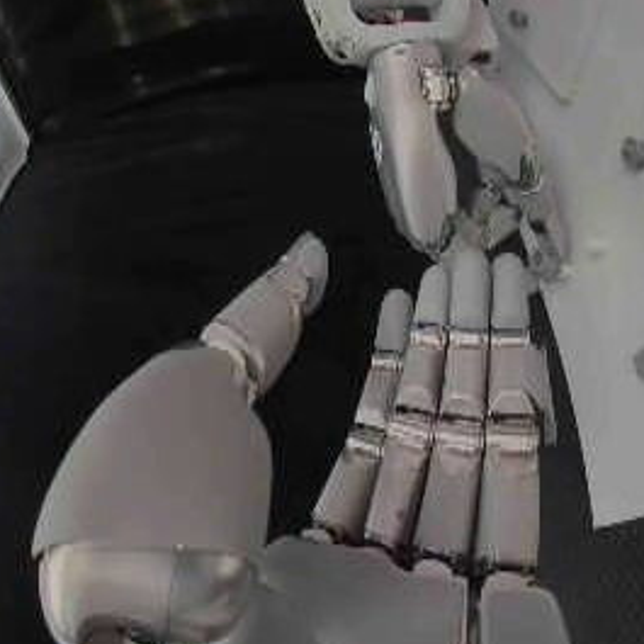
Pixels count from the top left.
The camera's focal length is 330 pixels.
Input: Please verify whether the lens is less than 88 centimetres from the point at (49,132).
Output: nope
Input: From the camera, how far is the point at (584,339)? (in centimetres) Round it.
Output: around 21 centimetres
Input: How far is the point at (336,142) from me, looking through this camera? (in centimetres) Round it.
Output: around 106 centimetres
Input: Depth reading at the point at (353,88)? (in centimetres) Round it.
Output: around 124 centimetres
